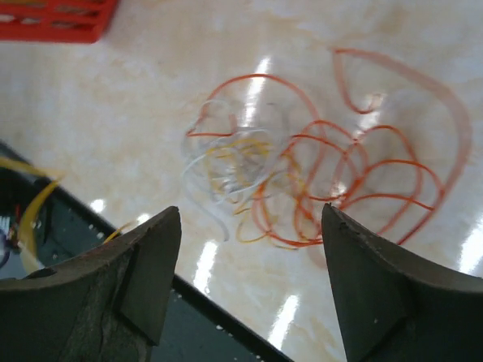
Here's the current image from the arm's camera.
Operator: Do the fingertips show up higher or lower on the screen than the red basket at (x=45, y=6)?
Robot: Lower
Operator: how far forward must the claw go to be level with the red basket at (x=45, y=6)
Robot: 184 mm
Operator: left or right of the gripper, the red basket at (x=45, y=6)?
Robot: Left
